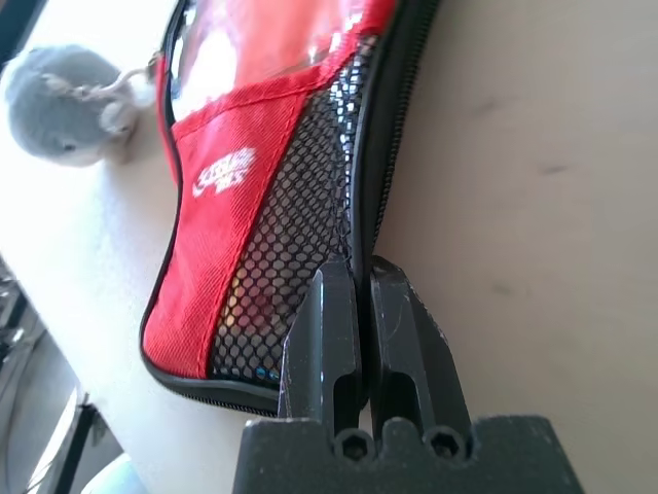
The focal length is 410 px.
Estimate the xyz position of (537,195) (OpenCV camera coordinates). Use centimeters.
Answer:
(6.5, -1.6, 12.2)

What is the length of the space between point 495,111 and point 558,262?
0.056 meters

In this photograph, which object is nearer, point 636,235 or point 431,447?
point 431,447

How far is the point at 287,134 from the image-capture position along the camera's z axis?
0.473 ft

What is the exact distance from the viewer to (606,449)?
10.0cm

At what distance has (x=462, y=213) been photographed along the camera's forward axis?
132mm

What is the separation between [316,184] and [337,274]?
0.122 feet

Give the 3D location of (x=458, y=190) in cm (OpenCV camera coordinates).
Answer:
(4.5, -1.9, 13.5)

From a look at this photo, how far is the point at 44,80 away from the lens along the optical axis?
0.222m

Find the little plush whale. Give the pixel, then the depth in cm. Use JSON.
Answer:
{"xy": [64, 104], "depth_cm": 22.6}

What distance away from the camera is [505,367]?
115 mm

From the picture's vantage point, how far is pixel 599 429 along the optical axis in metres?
0.101

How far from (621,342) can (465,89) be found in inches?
3.76

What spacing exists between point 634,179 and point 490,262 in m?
0.044

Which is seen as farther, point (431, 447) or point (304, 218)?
point (304, 218)

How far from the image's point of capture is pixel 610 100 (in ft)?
0.392

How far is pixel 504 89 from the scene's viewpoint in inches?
5.42

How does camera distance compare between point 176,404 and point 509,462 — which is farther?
point 176,404
